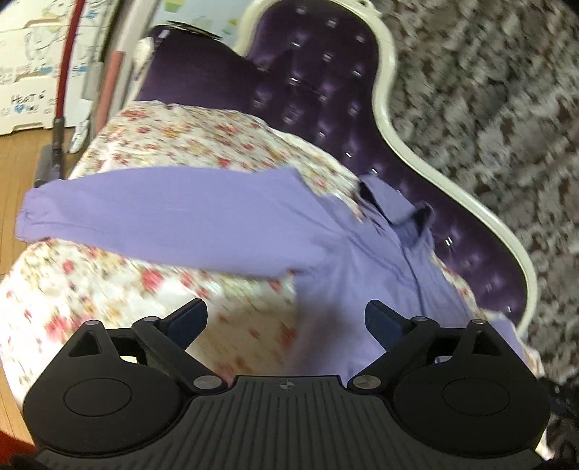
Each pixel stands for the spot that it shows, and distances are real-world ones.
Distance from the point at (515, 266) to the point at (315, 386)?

795 mm

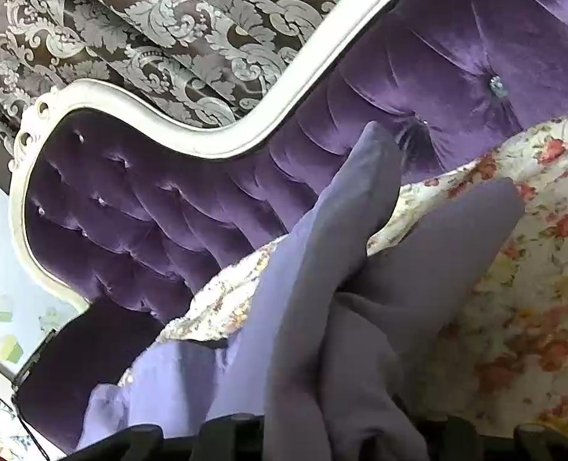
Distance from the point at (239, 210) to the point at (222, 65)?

223 mm

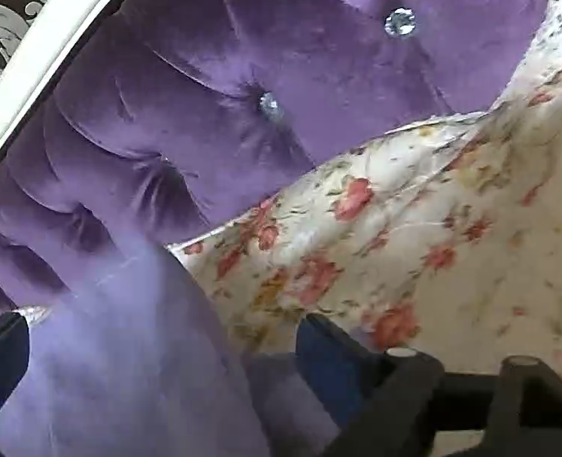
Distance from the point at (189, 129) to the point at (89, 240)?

160 mm

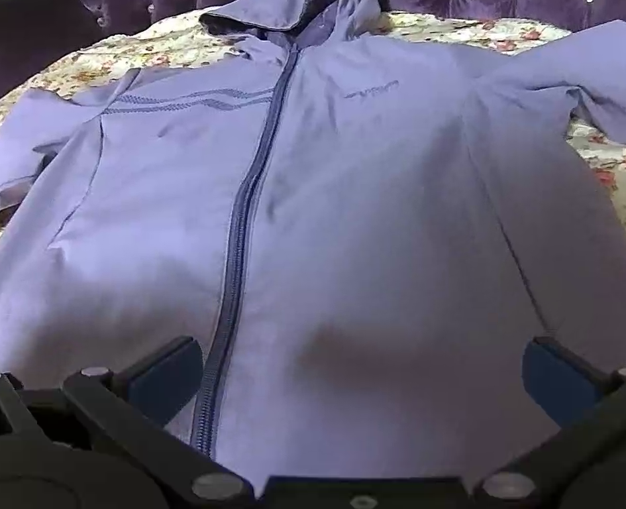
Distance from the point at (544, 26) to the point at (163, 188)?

472 mm

